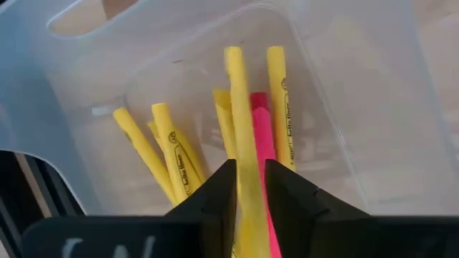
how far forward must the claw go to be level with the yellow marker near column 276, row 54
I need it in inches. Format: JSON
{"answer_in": 1.0}
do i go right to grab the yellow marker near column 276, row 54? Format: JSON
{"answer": true}
